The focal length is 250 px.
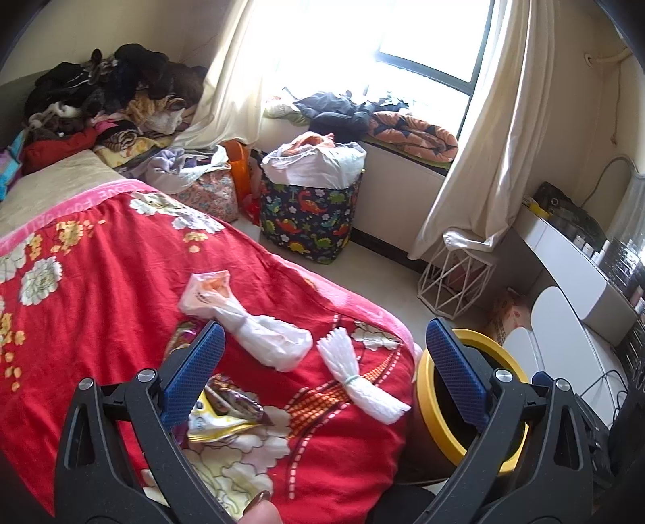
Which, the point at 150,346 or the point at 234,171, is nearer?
the point at 150,346

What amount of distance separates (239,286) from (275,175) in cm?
87.5

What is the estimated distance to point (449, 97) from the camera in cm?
153.0

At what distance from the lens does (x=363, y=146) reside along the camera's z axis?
1346 mm

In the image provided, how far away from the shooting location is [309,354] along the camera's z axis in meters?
0.300

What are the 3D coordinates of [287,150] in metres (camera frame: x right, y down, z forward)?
(-0.168, -0.513, 1.118)

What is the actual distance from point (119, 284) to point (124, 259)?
0.074m

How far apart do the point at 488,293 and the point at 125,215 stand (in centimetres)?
173.0

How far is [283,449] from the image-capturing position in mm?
179

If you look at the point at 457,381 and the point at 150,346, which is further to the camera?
the point at 150,346

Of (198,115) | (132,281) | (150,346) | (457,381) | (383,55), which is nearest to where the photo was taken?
(457,381)

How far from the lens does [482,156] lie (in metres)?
0.990

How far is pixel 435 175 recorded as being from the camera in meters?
1.258

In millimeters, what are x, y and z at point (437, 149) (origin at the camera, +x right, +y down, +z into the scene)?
(653, -610, 1211)

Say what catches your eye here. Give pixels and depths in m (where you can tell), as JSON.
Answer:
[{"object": "white desk", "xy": [573, 262]}, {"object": "white wire stool", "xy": [456, 278]}, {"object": "knotted white plastic bag", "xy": [250, 327], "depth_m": 0.259}, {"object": "red flowered bedspread", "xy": [101, 290]}, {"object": "dinosaur-print laundry basket", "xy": [311, 209], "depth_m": 1.160}]

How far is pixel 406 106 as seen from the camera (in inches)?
50.81

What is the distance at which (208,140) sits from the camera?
1.329 metres

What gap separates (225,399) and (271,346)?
0.243ft
